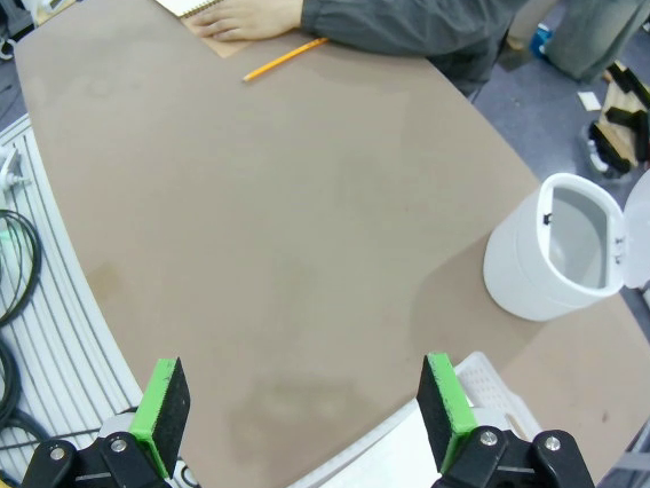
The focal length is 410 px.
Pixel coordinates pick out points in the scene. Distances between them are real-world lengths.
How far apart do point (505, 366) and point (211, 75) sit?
22.65 inches

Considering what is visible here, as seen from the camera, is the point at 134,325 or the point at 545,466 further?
the point at 134,325

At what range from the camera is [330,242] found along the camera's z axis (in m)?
0.50

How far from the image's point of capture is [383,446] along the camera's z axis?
1.380 feet

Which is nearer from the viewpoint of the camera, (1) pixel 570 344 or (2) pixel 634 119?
(1) pixel 570 344

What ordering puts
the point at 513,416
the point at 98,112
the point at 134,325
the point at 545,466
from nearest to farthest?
1. the point at 545,466
2. the point at 513,416
3. the point at 134,325
4. the point at 98,112

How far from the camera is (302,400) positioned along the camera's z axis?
0.44m

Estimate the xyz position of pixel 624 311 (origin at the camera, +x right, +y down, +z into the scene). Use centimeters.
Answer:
(44.1, 9.6, 49.4)

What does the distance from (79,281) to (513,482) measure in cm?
68.8

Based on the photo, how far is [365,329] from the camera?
0.47m

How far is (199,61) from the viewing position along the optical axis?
1.933ft

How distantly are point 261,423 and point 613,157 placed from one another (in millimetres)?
1881

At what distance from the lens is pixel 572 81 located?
6.142ft

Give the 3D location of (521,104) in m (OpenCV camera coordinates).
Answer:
(0.943, -0.665, 1.765)

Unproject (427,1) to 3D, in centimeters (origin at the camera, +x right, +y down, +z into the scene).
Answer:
(15.4, -35.8, 53.1)

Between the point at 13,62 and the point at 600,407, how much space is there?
9.027 ft

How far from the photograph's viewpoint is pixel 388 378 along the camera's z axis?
44.9 cm

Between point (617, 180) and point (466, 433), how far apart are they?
2.06m

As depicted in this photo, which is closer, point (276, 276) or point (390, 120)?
point (276, 276)

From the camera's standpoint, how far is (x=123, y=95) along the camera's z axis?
1.839 feet

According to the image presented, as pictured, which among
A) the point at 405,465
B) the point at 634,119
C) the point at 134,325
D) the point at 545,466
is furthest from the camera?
the point at 634,119

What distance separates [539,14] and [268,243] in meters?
1.87

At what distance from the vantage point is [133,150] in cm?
52.8
